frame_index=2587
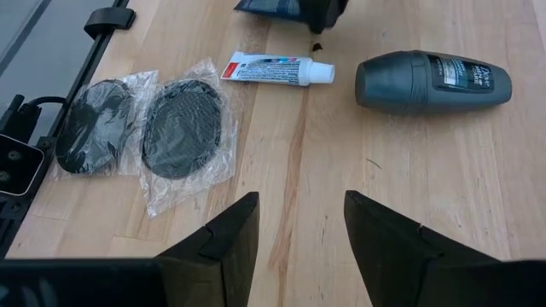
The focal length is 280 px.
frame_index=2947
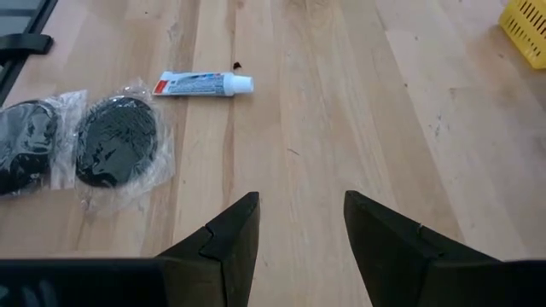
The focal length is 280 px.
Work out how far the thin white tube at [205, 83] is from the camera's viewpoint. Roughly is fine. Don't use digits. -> twenty-eight centimetres
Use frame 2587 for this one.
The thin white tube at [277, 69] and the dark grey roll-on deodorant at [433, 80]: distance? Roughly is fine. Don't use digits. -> twelve centimetres
